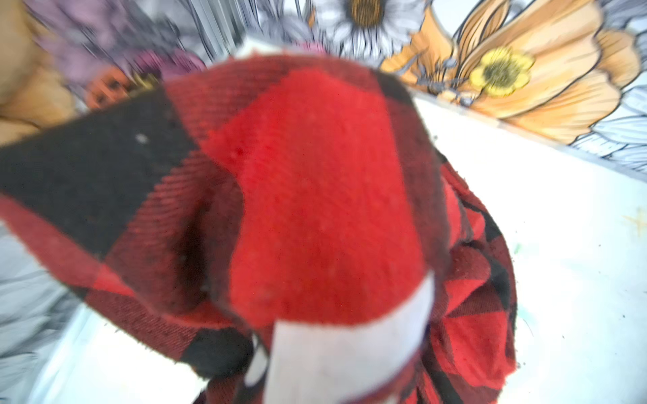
- Distance of pixel column 80, row 40 from the lens in centimetres? Tell me briefly.
- Around 19.1 cm.
- What's the z-distance of pixel column 375, row 62 from the camera in centimetres? Tell me briefly.
- Looks like 30.8 cm.
- is the camera less than 50 cm away from pixel column 557, row 205
- yes
- Compared with pixel column 78, row 60, is pixel column 548, row 128 closer to the camera?
- no
- In this photo, does pixel column 497, row 18 lie less than 40 cm from the point the shot was taken from?
- yes
- depth of pixel column 326, row 32
Answer in centimetres. Tell me briefly.
- Approximately 29.8 cm.
